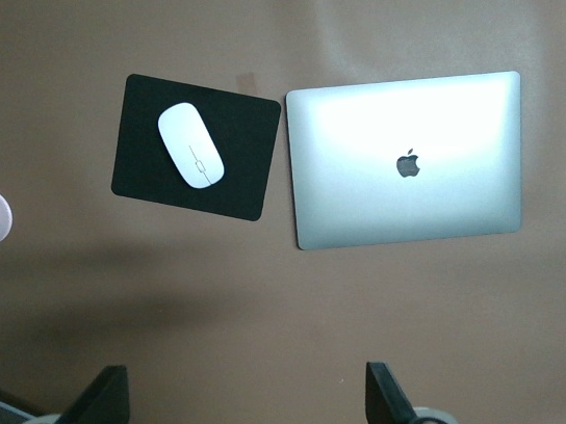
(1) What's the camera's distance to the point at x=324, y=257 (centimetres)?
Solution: 55.7 centimetres
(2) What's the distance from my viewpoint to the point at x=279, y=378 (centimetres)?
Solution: 57.9 centimetres
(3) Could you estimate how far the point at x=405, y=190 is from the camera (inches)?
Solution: 21.2 inches
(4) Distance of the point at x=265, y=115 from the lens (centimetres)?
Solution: 53.2 centimetres
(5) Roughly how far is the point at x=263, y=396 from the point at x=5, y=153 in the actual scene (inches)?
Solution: 19.5 inches
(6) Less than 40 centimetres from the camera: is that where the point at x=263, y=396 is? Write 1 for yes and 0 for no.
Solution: 0
